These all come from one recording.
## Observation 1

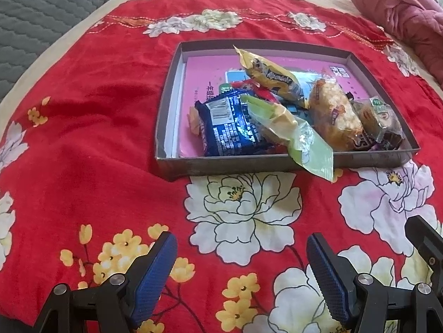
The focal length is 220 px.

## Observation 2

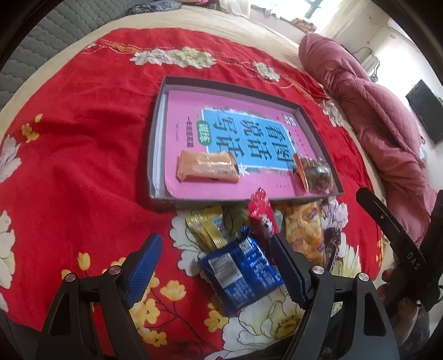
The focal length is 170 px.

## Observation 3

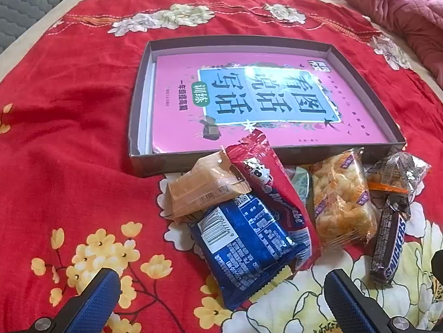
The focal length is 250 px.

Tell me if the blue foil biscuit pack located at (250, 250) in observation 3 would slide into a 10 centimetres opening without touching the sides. Yes.
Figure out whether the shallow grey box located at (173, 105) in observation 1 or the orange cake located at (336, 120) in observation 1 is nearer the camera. The orange cake is closer to the camera.
